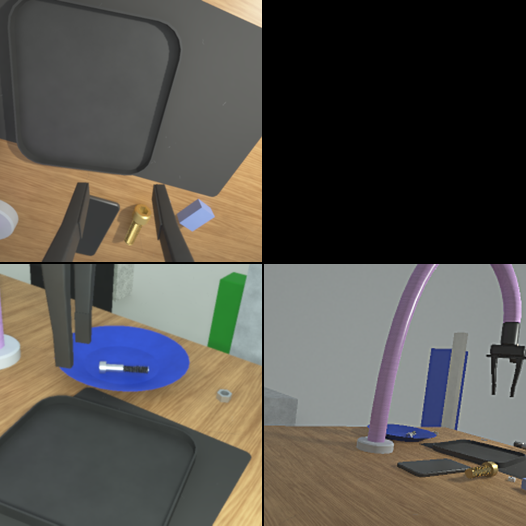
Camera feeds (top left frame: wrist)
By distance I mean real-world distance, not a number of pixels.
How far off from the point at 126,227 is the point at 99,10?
36.5 cm

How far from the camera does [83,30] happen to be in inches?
9.20

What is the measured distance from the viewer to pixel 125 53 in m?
0.247

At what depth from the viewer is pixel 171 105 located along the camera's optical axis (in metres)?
0.284

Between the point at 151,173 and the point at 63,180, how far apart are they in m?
0.149

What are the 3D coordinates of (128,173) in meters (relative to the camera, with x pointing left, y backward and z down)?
(0.005, -0.319, 0.067)

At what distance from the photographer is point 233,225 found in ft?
1.328

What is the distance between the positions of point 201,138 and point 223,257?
317 millimetres

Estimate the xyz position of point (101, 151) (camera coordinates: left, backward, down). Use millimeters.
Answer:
(46, -310, 31)

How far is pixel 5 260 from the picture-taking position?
0.431 m

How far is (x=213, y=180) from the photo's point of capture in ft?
1.148

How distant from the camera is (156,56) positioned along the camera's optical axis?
9.87 inches

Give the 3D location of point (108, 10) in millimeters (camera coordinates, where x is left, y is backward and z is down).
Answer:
(24, -217, -128)

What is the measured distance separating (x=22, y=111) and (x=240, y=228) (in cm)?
44.7

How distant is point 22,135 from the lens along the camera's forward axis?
292mm

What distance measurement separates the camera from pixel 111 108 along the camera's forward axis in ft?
0.916

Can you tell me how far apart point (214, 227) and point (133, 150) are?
0.804 feet
